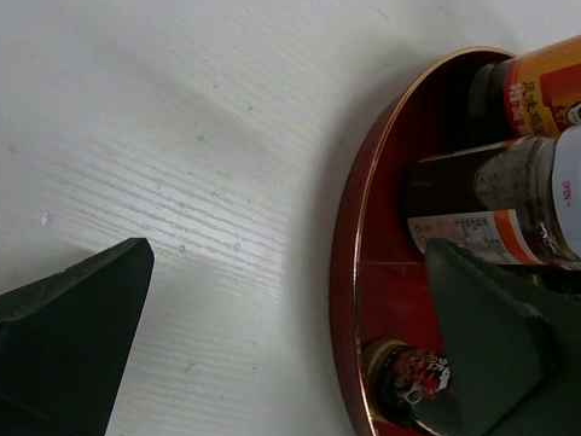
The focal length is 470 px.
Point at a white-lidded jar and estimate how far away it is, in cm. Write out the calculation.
Pixel: (529, 201)
Endpoints: (515, 140), (524, 264)
Apparent size = sqrt((524 - 515)^2 + (264 - 140)^2) = 124 px
Physical size: about 5.7 cm
Distance = focal length * physical size / apparent size = 470 * 5.7 / 124 = 21.6 cm
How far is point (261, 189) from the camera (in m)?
0.209
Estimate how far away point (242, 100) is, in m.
0.208
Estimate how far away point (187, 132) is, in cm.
19.1
